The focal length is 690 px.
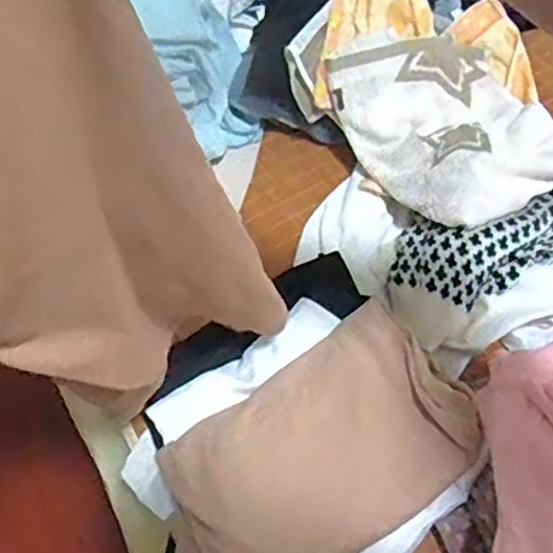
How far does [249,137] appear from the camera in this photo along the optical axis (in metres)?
0.839

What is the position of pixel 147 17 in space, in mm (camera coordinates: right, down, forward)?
(-151, -304, 798)

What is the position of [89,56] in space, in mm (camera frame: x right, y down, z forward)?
(-77, -91, 281)

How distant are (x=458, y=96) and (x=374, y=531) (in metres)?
0.486

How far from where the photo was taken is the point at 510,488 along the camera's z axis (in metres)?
0.526

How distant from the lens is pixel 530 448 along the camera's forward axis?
538 millimetres

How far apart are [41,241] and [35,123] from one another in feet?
0.243

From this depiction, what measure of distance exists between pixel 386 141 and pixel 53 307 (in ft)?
1.604

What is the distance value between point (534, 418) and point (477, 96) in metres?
0.400

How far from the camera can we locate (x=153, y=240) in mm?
409

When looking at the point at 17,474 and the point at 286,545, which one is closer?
the point at 286,545

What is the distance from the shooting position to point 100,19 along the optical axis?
10.63 inches

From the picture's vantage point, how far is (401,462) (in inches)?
23.10

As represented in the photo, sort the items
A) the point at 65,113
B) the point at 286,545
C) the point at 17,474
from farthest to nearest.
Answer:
the point at 17,474
the point at 286,545
the point at 65,113

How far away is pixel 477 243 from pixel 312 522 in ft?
0.987

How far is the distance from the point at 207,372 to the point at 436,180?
0.985 feet

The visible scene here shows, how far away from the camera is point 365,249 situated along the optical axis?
2.463 ft

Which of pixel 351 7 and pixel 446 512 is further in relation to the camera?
pixel 351 7

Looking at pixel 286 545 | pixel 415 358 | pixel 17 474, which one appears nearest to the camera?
pixel 286 545

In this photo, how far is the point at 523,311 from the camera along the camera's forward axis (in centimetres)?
66.2

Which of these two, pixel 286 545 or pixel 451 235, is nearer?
pixel 286 545

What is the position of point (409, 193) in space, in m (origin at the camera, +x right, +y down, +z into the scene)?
(0.139, -0.087, 0.720)

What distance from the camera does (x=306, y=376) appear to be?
2.115ft
